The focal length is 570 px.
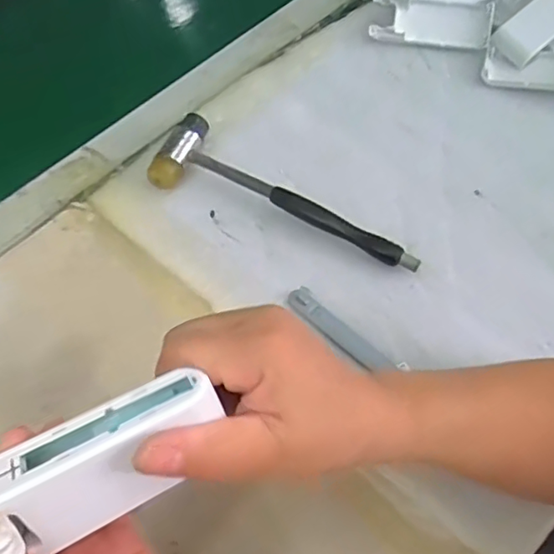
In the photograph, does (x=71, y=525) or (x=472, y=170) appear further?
(x=472, y=170)

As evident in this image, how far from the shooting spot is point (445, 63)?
1.649ft

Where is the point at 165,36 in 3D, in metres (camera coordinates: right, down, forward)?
(-0.126, -0.274, 0.674)

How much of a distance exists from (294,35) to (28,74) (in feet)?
1.22

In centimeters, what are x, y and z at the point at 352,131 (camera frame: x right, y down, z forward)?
(6.3, -11.9, 47.4)

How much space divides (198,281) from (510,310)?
22.5 centimetres

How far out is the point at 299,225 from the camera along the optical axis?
0.43 meters

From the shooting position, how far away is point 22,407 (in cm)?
38.6

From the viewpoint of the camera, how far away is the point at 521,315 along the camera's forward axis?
39.4 centimetres

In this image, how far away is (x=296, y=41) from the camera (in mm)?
522

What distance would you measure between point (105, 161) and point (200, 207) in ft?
0.31

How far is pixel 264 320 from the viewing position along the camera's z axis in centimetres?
24.4

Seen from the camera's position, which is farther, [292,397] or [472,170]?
[472,170]

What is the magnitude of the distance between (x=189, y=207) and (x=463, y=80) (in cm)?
25.8

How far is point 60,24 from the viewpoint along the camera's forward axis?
2.245ft

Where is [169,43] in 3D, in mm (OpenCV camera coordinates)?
(-122, -267, 678)

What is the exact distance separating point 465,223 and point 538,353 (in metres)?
0.11

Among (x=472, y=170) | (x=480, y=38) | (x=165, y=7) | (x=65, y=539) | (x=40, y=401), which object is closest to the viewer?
(x=65, y=539)

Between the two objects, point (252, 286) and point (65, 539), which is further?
point (252, 286)

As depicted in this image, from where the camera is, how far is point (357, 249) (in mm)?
411

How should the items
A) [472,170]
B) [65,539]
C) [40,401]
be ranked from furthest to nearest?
[472,170]
[40,401]
[65,539]

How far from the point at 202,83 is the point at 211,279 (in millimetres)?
186

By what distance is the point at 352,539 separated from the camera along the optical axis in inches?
13.25
